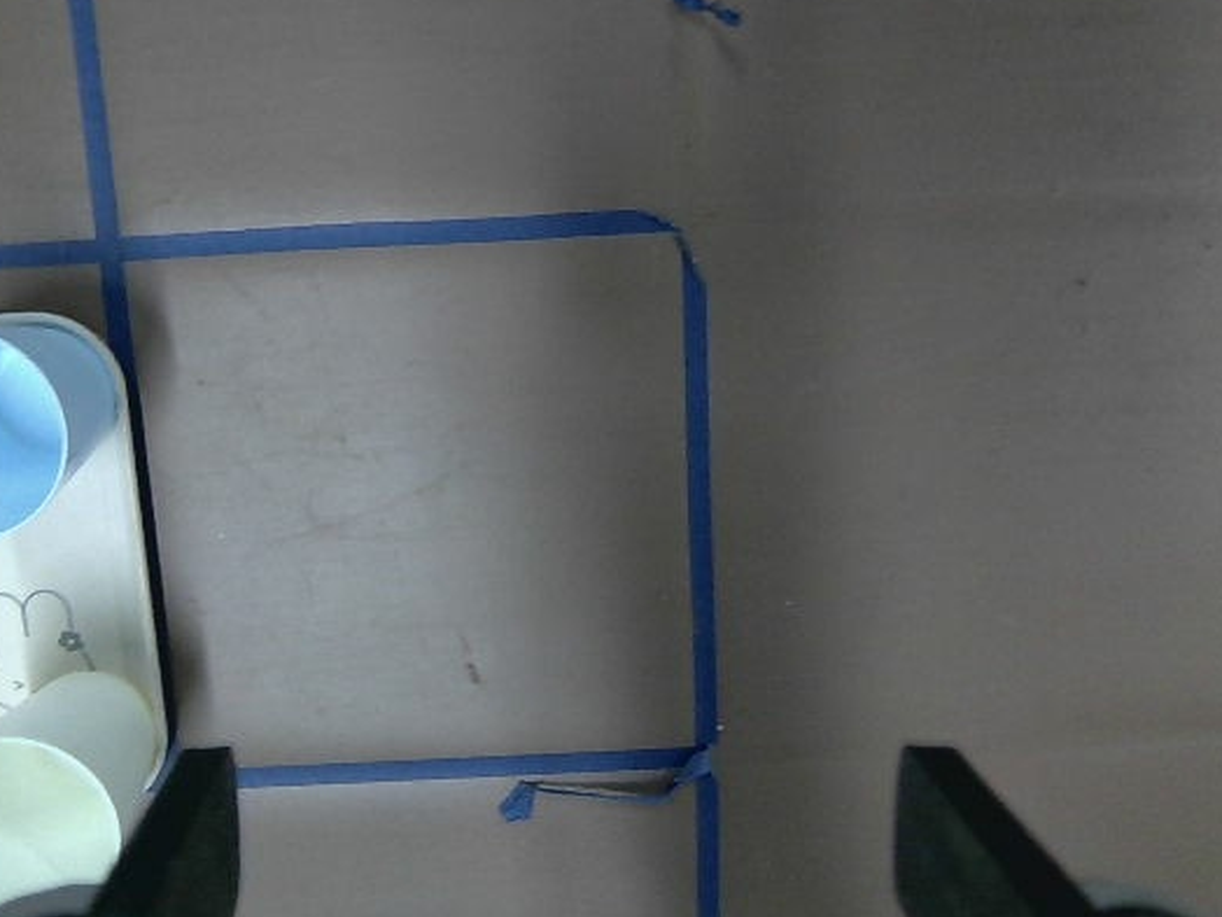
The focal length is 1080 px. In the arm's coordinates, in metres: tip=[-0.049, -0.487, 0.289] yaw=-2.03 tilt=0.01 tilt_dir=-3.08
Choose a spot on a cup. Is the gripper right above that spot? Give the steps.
Cup: pixel (24, 813)
Spot straight below the gripper: (523, 428)
Error right in the picture ≈ -0.214 m
Error up in the picture ≈ -0.157 m
Picture right, in the arm's axes = (cos(yaw), sin(yaw)) = (cos(-2.03), sin(-2.03)) = (-0.443, -0.896)
Picture up, in the arm's axes = (-sin(yaw), cos(yaw)) = (0.896, -0.443)
Move = error right × picture right + error up × picture up = -0.214 × (-0.443, -0.896) + (-0.157) × (0.896, -0.443) = (-0.046, 0.261) m
Goal = tip + move = (-0.049, -0.487) + (-0.046, 0.261) = (-0.095, -0.226) m
Distance to move = √((-0.046)² + 0.261²) = 0.265 m
Lined up (within 0.02 m)? 0.265 ≥ 0.02, so no
